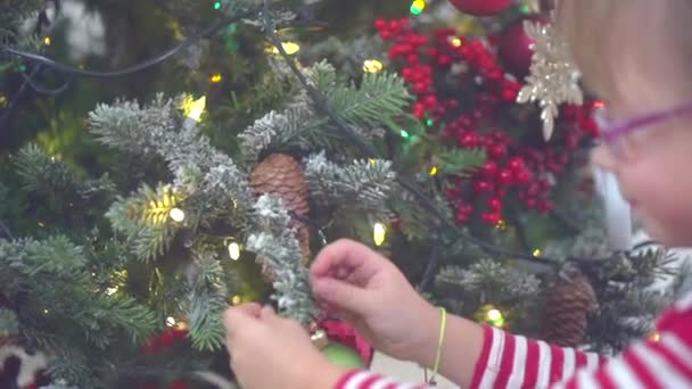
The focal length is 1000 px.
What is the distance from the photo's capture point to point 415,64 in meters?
0.89

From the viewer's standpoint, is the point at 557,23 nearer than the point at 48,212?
Yes

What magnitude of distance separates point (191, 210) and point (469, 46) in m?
0.36

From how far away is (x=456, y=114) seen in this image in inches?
37.6

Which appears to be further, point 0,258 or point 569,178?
point 569,178

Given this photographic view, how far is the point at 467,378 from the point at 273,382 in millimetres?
194

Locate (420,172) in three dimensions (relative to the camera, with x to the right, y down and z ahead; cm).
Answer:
(6, -2, 85)

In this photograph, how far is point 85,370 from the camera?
713 millimetres

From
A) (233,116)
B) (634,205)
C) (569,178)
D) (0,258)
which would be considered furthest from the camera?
(569,178)

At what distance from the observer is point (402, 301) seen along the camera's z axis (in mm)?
665

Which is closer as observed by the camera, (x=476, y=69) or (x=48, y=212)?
(x=48, y=212)

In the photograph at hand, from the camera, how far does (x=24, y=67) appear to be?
0.77m

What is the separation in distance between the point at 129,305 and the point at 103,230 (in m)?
0.09

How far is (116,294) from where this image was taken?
70 cm

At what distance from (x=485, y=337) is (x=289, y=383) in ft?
0.67

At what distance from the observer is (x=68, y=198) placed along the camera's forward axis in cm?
75

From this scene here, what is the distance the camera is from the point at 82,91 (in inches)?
33.7

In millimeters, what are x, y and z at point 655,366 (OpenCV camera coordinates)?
(150, 84, 484)

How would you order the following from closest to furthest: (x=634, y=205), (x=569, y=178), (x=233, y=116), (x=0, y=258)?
1. (x=634, y=205)
2. (x=0, y=258)
3. (x=233, y=116)
4. (x=569, y=178)

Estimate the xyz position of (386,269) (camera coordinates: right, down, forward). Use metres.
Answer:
(0.03, 0.05, 0.67)

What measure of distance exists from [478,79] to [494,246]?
0.18 meters

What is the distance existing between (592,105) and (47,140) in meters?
0.50

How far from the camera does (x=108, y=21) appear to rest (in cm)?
91
